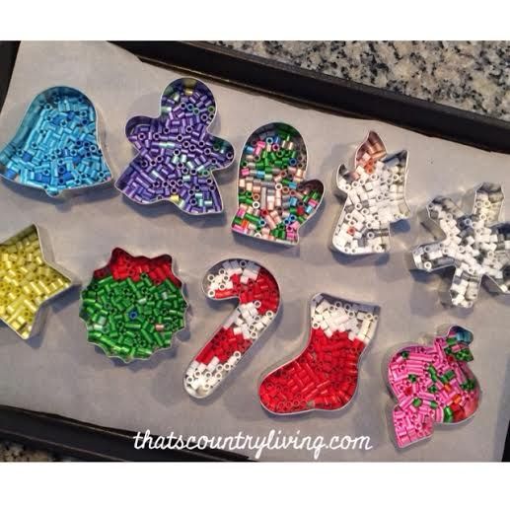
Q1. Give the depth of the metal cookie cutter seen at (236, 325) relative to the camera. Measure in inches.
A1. approximately 18.3 inches

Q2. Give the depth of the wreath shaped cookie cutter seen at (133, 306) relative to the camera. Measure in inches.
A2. approximately 18.0 inches

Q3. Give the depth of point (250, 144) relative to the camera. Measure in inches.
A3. approximately 18.4 inches

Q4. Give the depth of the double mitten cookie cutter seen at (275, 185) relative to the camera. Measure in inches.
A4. approximately 18.4 inches

